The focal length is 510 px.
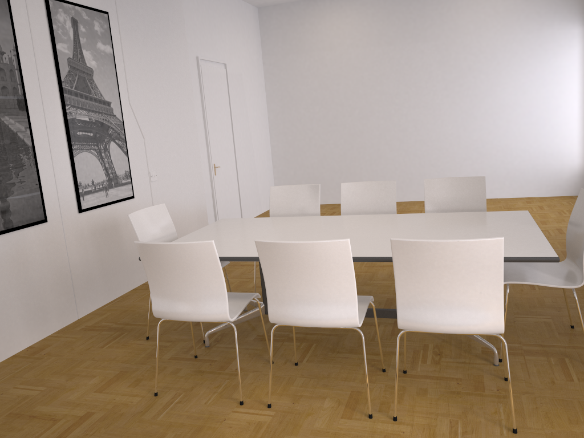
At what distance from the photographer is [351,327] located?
100 inches

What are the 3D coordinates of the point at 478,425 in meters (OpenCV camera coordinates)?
(0.88, 1.02, 2.38)

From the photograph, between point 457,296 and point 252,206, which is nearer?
point 457,296

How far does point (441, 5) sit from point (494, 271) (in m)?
6.80

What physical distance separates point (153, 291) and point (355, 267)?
8.68 feet

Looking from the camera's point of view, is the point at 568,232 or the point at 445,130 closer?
the point at 568,232

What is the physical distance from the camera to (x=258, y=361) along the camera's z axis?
3.23 m

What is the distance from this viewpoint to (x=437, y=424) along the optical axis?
242 cm

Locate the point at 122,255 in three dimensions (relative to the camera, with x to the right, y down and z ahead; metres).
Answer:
(-1.63, 0.45, 4.86)

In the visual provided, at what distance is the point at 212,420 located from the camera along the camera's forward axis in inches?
103

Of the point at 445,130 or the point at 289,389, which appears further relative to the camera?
the point at 445,130

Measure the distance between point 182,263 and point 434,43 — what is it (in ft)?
22.1

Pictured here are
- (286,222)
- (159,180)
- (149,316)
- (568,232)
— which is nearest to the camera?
(568,232)

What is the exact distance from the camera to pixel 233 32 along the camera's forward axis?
782 cm

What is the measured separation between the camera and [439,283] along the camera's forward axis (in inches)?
89.7

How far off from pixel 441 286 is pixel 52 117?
3348mm

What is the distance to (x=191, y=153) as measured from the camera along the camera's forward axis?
6177 mm

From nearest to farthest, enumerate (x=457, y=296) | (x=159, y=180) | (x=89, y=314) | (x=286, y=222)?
1. (x=457, y=296)
2. (x=286, y=222)
3. (x=89, y=314)
4. (x=159, y=180)

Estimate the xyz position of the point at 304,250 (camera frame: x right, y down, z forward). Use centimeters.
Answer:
(6, 20, 239)

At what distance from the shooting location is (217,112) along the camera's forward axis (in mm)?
7170

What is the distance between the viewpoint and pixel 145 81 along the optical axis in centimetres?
531

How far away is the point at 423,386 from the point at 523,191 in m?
6.15

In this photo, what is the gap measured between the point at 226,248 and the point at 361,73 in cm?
600
